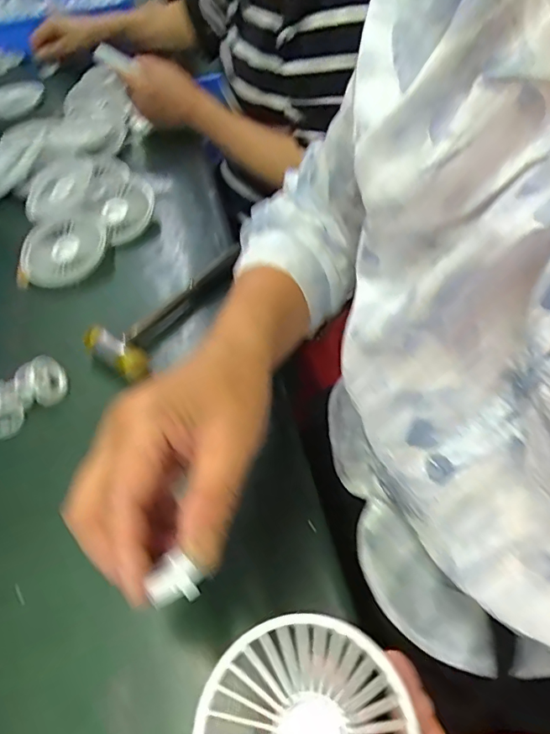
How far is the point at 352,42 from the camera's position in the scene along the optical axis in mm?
529

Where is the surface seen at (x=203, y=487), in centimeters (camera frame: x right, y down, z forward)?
(-3.3, 5.5, 22.5)

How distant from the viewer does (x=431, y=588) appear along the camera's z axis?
13.39 inches

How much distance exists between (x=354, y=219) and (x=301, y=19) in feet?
1.029

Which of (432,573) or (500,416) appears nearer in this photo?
(500,416)

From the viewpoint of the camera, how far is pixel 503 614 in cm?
23.0

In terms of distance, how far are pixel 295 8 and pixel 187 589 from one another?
566 mm

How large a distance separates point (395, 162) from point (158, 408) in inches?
6.32

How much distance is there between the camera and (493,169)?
0.211 meters

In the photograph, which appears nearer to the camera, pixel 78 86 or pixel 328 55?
pixel 328 55

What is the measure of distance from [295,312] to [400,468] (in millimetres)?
140

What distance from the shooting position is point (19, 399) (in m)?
0.399

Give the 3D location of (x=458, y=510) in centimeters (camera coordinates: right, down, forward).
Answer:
(9.4, 7.4, 25.2)

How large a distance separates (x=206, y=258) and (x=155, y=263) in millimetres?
55

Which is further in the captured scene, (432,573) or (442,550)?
(432,573)

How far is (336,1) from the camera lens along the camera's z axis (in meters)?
0.520

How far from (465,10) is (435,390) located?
0.164 metres

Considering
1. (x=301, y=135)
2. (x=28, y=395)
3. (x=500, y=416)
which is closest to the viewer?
(x=500, y=416)

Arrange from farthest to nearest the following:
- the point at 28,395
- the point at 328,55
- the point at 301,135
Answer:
1. the point at 301,135
2. the point at 328,55
3. the point at 28,395

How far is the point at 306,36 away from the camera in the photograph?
541mm

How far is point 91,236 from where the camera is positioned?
520 mm

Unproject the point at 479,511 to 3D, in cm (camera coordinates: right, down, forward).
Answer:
(10.3, 7.3, 24.6)

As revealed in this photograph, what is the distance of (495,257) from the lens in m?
0.205
